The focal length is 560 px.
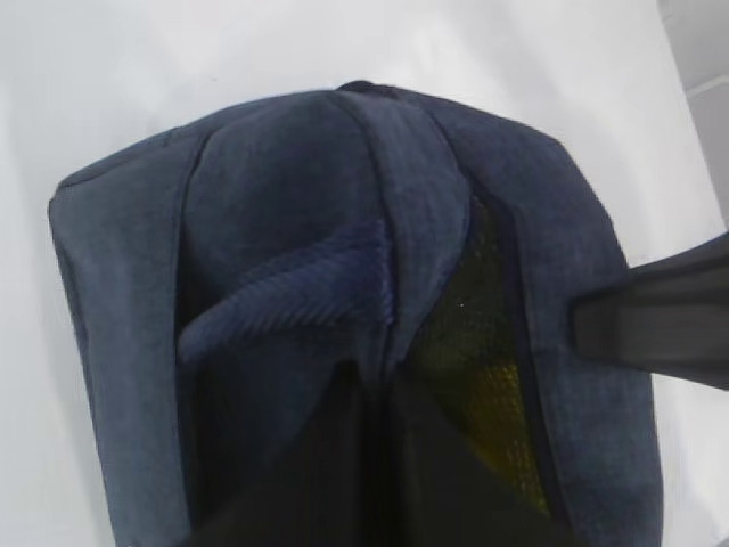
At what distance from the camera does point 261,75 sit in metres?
0.377

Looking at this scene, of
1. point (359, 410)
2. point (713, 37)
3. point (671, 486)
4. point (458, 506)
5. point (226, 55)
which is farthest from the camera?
point (713, 37)

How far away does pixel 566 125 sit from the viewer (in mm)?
535

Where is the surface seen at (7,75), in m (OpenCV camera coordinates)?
(-0.189, -0.095, 0.298)

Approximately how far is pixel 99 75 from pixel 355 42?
7.33 inches

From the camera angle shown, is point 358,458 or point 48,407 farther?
point 48,407

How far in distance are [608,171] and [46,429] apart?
512mm

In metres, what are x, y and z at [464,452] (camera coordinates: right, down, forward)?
(0.015, 0.029, 0.083)

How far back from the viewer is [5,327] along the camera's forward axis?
0.903 feet

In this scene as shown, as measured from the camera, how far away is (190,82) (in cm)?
35.0

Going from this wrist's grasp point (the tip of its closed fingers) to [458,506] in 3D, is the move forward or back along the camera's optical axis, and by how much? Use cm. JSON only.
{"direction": "back", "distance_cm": 5.2}

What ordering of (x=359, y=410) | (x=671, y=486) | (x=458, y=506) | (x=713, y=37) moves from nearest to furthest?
1. (x=458, y=506)
2. (x=359, y=410)
3. (x=671, y=486)
4. (x=713, y=37)

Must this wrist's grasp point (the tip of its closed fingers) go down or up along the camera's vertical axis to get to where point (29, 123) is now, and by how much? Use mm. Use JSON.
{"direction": "up", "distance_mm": 101}

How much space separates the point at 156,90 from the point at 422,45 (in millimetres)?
223

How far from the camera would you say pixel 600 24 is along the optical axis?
1.973 feet

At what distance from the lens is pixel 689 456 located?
1.727 feet

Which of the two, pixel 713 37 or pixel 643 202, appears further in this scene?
pixel 713 37

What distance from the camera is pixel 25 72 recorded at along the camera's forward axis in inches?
11.94

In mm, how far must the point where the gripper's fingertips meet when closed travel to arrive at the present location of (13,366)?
231

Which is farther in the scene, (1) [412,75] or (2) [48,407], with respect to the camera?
(1) [412,75]

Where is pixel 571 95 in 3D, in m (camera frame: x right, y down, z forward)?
(0.201, -0.155, 0.549)

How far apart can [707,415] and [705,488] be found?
0.224 ft

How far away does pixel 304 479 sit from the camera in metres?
0.075

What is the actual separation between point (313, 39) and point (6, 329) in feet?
0.884

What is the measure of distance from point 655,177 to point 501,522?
24.11 inches

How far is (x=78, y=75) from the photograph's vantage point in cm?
31.7

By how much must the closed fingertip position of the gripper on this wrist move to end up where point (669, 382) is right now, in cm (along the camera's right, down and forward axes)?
(28.4, 8.8, 41.1)
